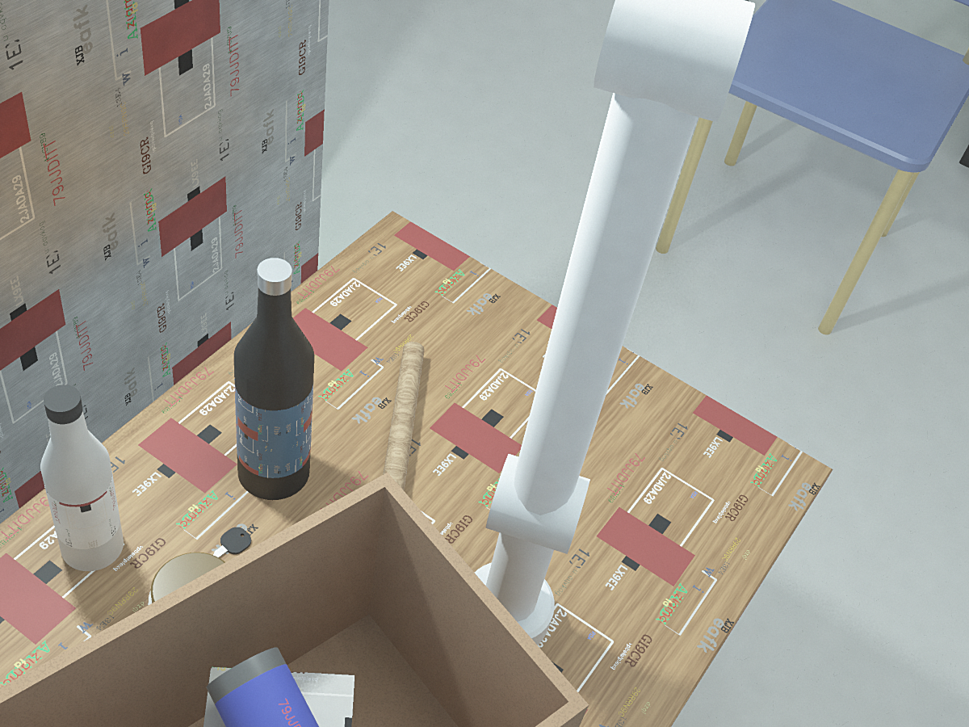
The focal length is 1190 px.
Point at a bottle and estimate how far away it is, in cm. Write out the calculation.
Pixel: (274, 392)
Opposite edges: (234, 378), (312, 378)
Size in pixels = 312 - 234 = 78 px
True size: about 7.3 cm
Distance from the camera = focal length * true size / size in pixels = 1190 * 7.3 / 78 = 111.4 cm
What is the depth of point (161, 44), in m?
1.217
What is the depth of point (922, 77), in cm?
229.5
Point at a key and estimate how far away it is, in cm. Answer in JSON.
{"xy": [233, 542], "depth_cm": 120.4}
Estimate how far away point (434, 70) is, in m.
2.877
